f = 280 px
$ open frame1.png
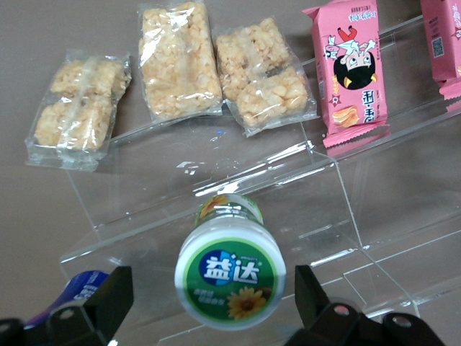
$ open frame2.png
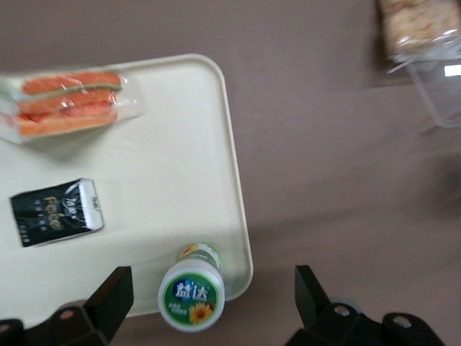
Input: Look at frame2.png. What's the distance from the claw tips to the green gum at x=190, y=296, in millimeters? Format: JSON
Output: {"result_mm": 44}
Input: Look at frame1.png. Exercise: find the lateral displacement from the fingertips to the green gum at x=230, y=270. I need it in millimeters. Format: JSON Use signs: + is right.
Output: {"right_mm": 9}
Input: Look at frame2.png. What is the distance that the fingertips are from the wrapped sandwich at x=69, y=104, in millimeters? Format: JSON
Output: {"result_mm": 192}
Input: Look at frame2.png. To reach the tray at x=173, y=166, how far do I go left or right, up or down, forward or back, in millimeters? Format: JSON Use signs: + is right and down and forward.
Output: {"right_mm": -57, "down_mm": -41, "forward_mm": 157}
